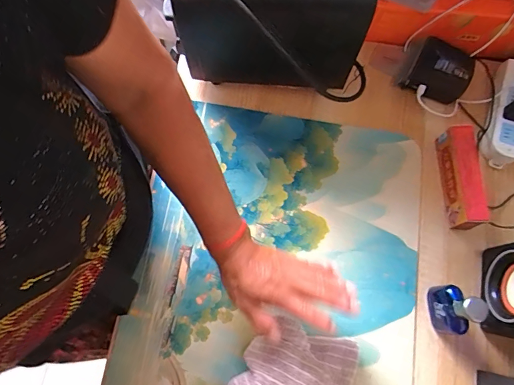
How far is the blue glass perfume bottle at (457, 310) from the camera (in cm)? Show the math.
Endpoints: (428, 310), (488, 310)
Actual size: about 7.6 cm
Size in the image = 488 - 428 = 60 px
Focal length: about 380 px
Distance = focal length * actual size / size in the image = 380 * 7.6 / 60 = 48.1 cm
